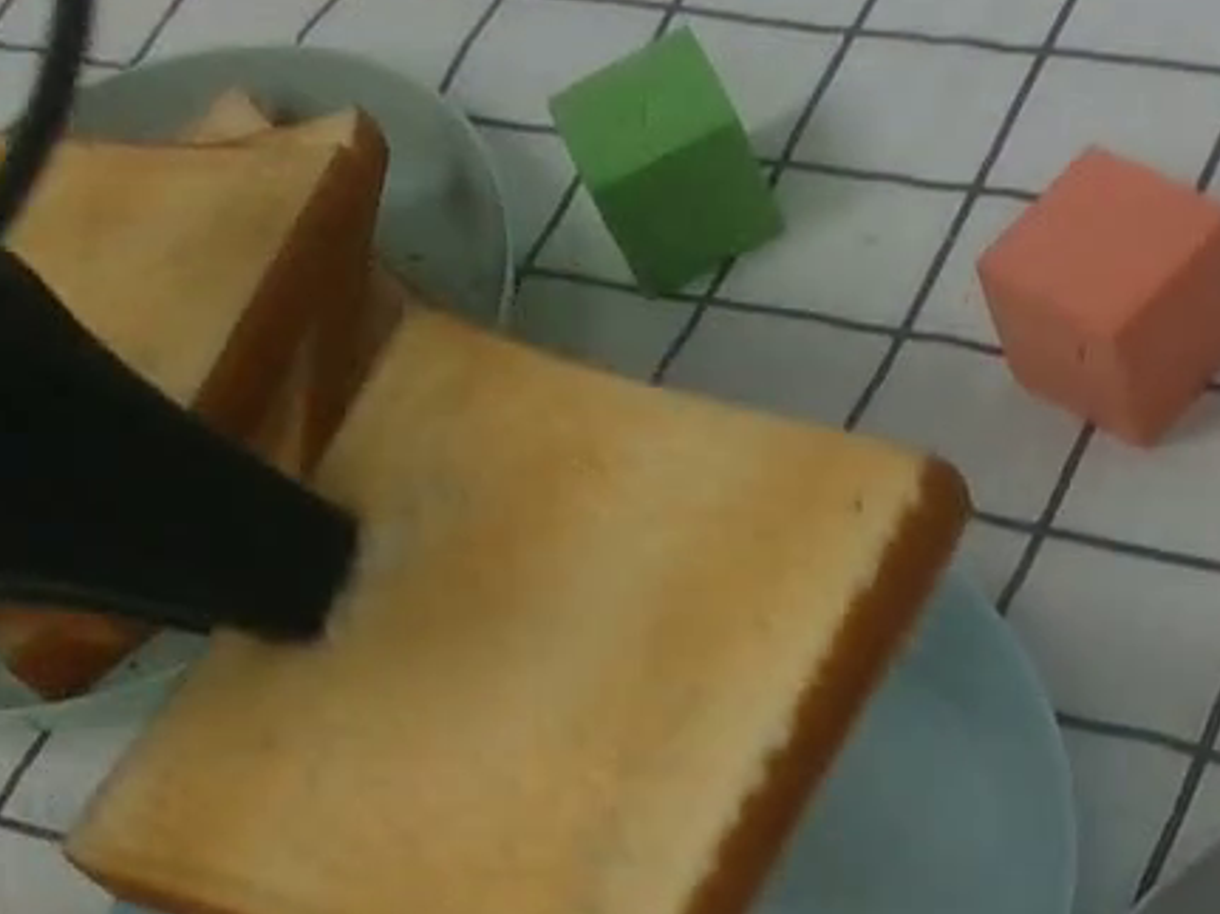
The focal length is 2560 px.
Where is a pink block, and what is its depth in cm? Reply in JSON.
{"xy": [1116, 267], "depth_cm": 47.5}
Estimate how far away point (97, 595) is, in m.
0.419
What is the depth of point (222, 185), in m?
0.538
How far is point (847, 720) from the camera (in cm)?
39.6
